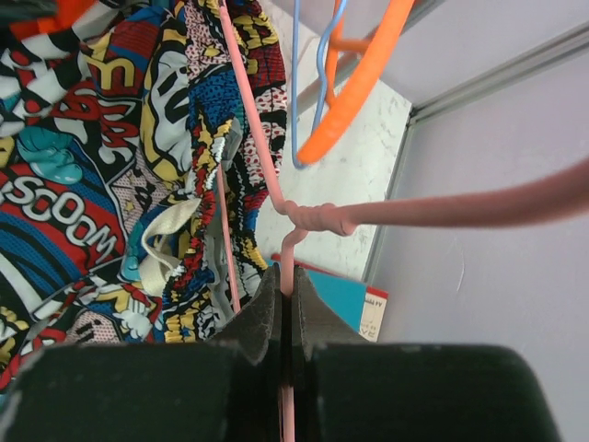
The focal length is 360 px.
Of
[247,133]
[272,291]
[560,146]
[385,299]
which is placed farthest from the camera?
[385,299]

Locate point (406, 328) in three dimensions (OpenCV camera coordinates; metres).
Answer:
(0.193, 0.181, 0.609)

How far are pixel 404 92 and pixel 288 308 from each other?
29.63 inches

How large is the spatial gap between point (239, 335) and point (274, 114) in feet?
0.503

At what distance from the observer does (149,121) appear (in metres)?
0.252

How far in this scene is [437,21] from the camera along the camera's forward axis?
580 mm

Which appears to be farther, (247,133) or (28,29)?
(28,29)

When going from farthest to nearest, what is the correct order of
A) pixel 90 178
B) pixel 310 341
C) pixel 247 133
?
pixel 90 178, pixel 247 133, pixel 310 341

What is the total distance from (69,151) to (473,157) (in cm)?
60.3

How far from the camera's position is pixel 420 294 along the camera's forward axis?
61.2 centimetres

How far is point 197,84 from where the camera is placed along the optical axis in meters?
0.207

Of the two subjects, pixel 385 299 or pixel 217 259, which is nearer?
pixel 217 259

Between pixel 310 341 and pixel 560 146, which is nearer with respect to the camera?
pixel 310 341

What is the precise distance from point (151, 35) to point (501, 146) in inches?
21.63

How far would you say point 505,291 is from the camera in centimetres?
48.4

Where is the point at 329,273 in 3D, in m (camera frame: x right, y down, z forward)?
(0.065, 0.090, 0.633)

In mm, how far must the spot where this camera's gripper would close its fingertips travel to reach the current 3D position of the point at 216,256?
74

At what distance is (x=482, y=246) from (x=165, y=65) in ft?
1.644

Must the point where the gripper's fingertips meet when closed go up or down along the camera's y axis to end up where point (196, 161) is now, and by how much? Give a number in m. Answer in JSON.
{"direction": "up", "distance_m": 0.056}

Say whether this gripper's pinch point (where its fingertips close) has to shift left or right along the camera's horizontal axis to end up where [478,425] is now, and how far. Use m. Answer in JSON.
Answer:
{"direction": "right", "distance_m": 0.018}

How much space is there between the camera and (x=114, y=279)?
1.318ft

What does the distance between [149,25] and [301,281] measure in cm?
22.0

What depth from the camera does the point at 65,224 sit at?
382mm

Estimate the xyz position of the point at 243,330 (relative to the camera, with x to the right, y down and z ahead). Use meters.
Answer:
(-0.011, 0.025, 0.082)

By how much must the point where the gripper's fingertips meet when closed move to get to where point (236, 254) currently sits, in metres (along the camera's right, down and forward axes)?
(-0.030, -0.002, 0.059)

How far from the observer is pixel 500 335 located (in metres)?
0.467

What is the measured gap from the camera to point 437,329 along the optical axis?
0.554m
